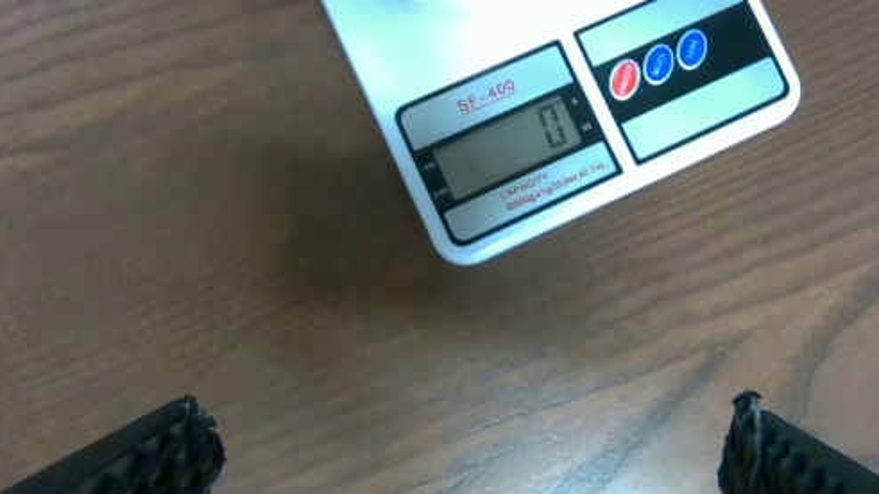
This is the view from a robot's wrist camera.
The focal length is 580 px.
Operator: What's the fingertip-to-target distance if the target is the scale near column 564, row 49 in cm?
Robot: 16.2cm
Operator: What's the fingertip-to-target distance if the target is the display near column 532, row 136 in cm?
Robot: 13.8cm
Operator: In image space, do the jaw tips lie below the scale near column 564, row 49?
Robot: yes
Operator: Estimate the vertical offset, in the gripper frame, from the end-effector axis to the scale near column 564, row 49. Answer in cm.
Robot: up: 4.0cm
